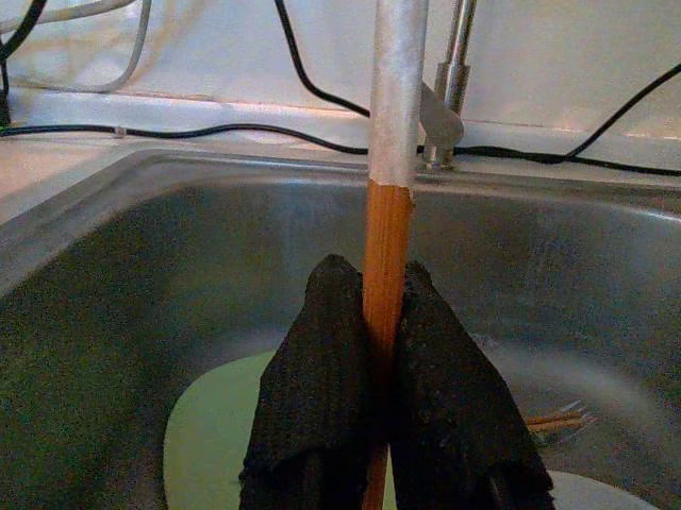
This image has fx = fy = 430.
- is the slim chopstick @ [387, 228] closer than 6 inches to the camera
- yes
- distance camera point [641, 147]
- 16.9 inches
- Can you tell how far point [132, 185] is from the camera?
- 11.6 inches
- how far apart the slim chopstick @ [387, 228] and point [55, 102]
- 17.4 inches
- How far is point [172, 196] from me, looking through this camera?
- 11.9 inches
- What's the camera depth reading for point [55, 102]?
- 15.5 inches
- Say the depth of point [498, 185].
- 14.2 inches
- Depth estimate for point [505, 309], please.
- 15.5 inches
